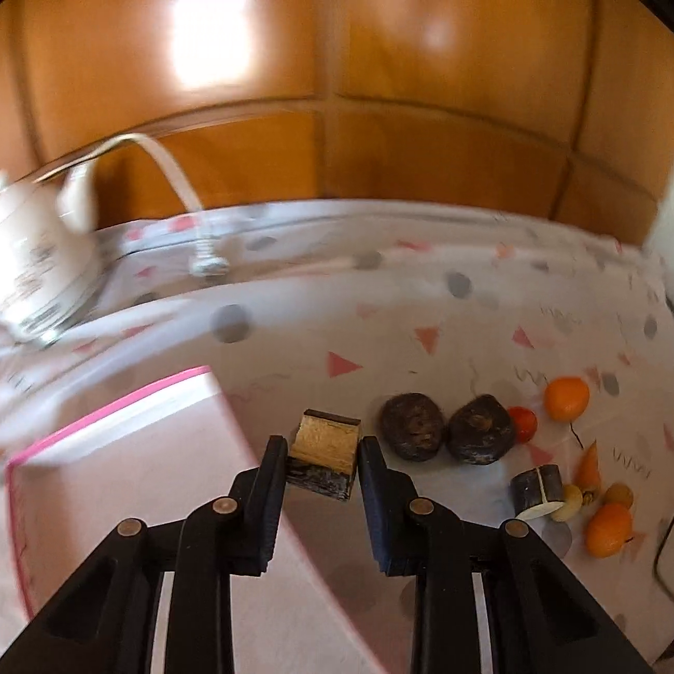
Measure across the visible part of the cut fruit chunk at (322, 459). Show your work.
Physical size ≈ 3.2 cm
Endpoints: (315, 492), (332, 414)
Apparent size = √((332 − 315)² + (492 − 414)²) = 80 px
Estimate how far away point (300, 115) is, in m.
0.283
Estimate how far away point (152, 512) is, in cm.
16.2
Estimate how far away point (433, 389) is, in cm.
22.9
